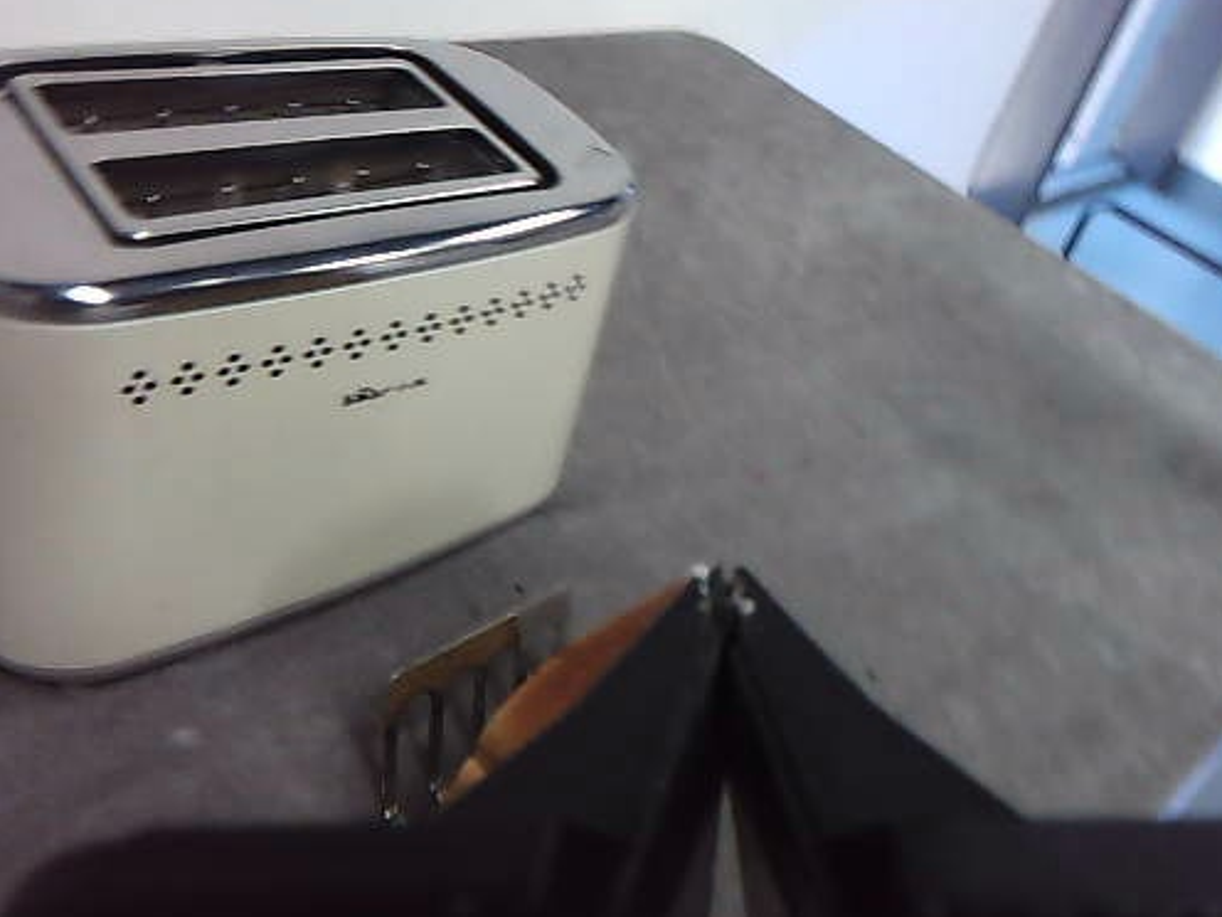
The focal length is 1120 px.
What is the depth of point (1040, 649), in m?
0.566
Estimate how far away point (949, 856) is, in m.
0.055
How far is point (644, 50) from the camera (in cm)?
106.3
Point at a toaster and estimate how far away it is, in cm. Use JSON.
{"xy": [264, 299], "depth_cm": 33.7}
